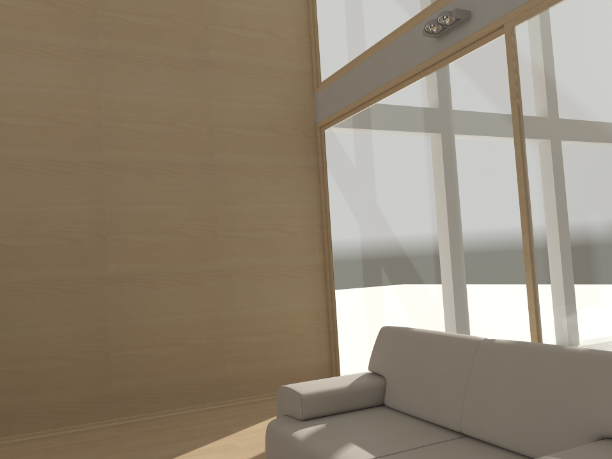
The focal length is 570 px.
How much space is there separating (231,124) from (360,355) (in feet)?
8.22

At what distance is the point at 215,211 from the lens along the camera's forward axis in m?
5.34

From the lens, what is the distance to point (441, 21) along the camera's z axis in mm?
3857

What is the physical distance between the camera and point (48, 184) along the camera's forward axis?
4.75 meters

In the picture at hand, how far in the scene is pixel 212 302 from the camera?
5.25m

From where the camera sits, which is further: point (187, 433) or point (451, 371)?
point (187, 433)

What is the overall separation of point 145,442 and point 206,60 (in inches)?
135

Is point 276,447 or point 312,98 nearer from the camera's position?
point 276,447

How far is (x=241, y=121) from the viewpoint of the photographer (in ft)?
18.1

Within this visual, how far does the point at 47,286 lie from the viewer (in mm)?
4673

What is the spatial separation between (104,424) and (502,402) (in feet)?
11.8

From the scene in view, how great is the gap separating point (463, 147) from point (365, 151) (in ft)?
4.27

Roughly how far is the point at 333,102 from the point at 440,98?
1.61 metres

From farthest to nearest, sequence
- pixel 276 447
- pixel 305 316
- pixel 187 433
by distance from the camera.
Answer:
pixel 305 316, pixel 187 433, pixel 276 447

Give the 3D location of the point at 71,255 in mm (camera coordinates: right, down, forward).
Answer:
(-1969, 217, 4773)

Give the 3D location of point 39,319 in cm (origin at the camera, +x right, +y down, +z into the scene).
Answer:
(-217, 73, 463)

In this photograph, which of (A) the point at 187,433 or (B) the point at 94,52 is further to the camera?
(B) the point at 94,52

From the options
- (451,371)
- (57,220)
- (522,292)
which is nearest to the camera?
(451,371)

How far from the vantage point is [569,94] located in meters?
3.09

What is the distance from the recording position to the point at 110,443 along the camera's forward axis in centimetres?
424

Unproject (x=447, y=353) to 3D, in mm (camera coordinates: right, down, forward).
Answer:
(694, 607, 2777)

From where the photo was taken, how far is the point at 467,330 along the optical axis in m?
3.91

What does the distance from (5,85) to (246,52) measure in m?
2.17
